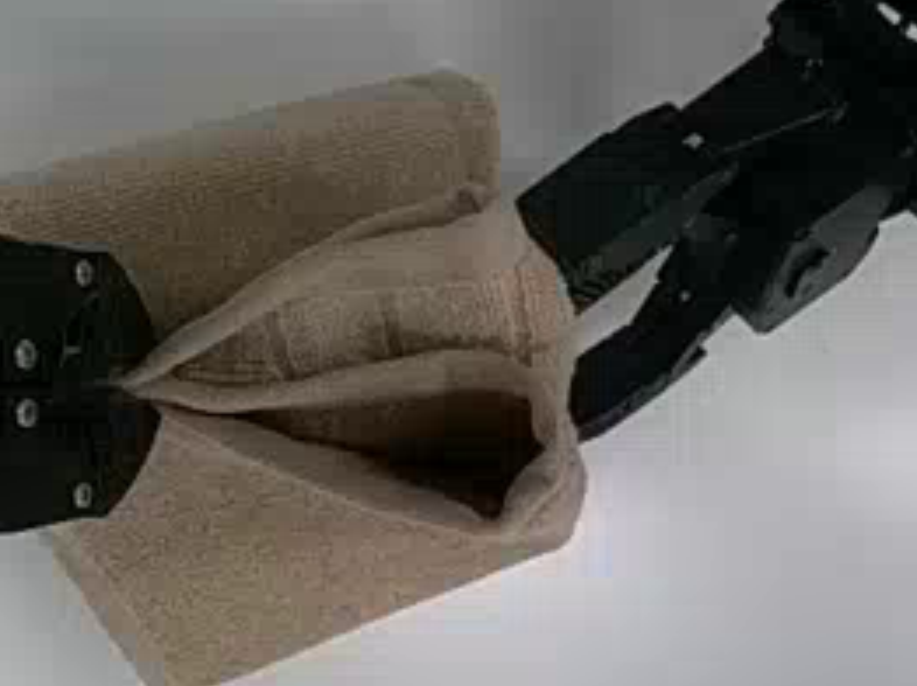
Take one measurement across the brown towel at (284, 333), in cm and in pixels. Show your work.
Real span ≈ 19.8 cm
Endpoints: (225, 124), (366, 622)
Span in the image = √((366 − 225)² + (622 − 124)²) = 518 px
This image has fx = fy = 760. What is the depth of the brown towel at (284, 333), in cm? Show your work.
Distance = focal length × real span ÷ span in the image = 760 × 19.8 ÷ 518 = 29.1 cm
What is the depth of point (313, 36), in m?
0.263
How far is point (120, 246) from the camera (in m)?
0.248
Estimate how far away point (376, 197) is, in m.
0.281
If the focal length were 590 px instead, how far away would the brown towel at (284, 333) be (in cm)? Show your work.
Distance = focal length × real span ÷ span in the image = 590 × 19.8 ÷ 518 = 22.6 cm
